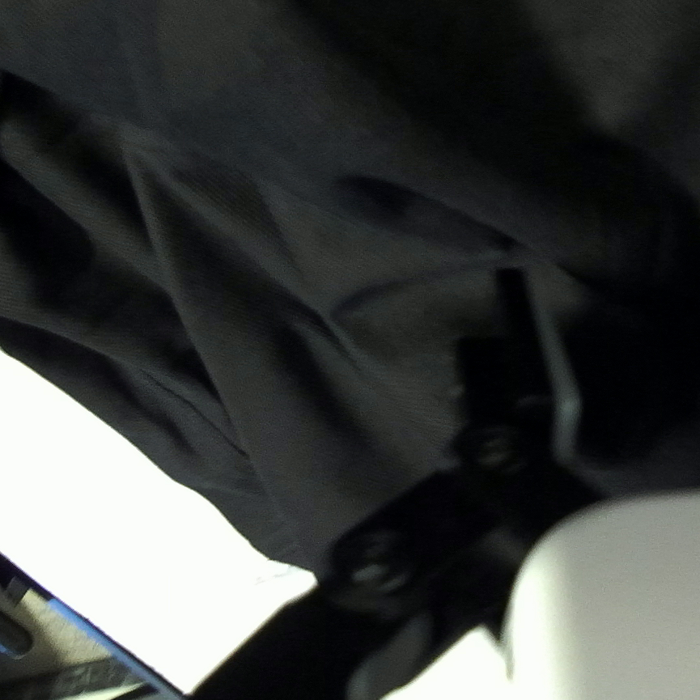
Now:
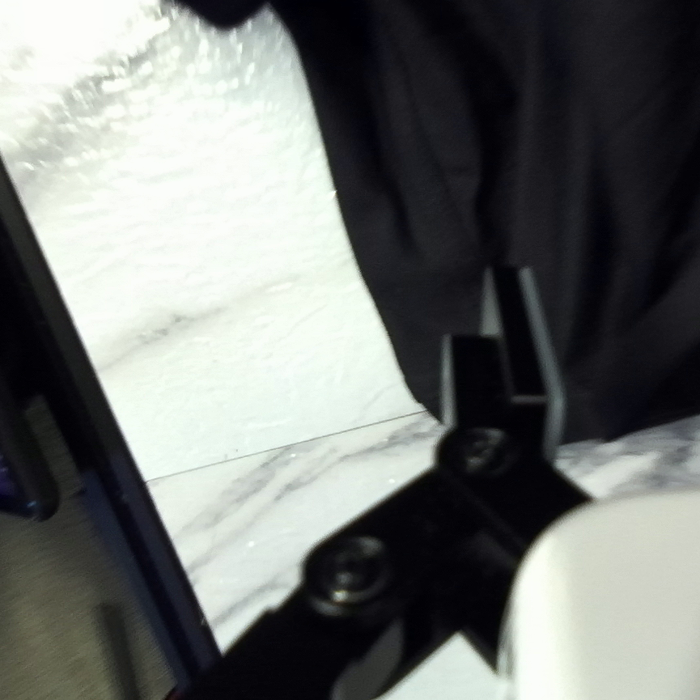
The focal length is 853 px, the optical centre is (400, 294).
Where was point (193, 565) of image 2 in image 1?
[155, 660]
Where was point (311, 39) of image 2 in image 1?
[0, 337]
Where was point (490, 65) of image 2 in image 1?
[168, 326]
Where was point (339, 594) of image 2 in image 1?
on the gripper
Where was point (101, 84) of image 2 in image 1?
out of view
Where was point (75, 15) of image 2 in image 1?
out of view
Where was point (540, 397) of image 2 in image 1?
on the gripper
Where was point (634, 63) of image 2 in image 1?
[289, 320]
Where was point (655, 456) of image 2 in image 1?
hidden
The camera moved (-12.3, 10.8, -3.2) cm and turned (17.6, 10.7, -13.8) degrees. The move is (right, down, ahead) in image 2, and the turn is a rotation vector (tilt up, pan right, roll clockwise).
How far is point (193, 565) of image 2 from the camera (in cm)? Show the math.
Same point in image 1: (155, 660)
Lens distortion: small
With the camera's turn undone = (155, 660) rotated by (-17.6, -10.7, 13.8) degrees = (-252, 966)
Shift in x = -252 − 193 = -445 px
Pixels from centre = -252 − 400 = -652 px
Depth = (focal length × move right − pixels from centre × move ahead) ÷ shift = (853 × (-12.3) − (-652) × (-3.2)) ÷ (-445) = (-10491.9 − 2086.4) ÷ (-445) = -12578.3 ÷ (-445) = 28.3 cm
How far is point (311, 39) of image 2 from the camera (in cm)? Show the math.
Same point in image 1: (0, 337)
Lens distortion: small
With the camera's turn undone = (0, 337) rotated by (-17.6, -10.7, 13.8) degrees = (-276, 494)
Shift in x = -276 − 311 = -587 px
Pixels from centre = -276 − 400 = -676 px
Depth = (focal length × move right − pixels from centre × move ahead) ÷ shift = (853 × (-12.3) − (-676) × (-3.2)) ÷ (-587) = (-10491.9 − 2163.2) ÷ (-587) = -12655.1 ÷ (-587) = 21.6 cm
